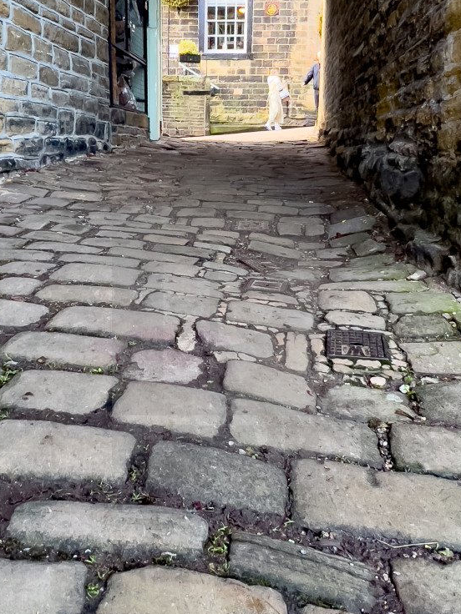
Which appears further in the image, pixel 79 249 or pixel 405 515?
pixel 79 249

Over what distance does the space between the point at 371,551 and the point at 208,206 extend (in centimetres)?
332

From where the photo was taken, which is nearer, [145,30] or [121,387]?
[121,387]

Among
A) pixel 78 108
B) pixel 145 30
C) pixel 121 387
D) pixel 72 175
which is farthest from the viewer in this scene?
pixel 145 30

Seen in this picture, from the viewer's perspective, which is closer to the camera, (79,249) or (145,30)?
(79,249)

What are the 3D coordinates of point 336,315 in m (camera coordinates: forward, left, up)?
(2.34, -0.41, -0.03)

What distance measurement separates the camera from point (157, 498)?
1241 millimetres

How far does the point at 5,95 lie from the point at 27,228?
1.66 meters

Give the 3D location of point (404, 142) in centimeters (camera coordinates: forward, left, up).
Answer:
(346, -101, 96)

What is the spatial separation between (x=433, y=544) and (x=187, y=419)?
0.64 meters

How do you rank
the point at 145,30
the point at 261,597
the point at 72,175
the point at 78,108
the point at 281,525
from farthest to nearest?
the point at 145,30
the point at 78,108
the point at 72,175
the point at 281,525
the point at 261,597

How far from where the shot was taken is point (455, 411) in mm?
1662

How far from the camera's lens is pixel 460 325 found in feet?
7.20

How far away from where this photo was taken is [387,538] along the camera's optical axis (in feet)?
3.93

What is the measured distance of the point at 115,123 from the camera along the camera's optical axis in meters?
7.13

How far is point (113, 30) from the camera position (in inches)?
278

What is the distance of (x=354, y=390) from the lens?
1788 mm

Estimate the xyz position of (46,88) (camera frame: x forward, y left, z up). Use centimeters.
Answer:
(505, 159, 189)

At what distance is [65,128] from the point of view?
550cm

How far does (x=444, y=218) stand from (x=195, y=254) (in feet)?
3.89

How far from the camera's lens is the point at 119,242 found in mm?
3098

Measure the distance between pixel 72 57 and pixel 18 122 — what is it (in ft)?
4.86

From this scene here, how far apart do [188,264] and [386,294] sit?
2.99ft
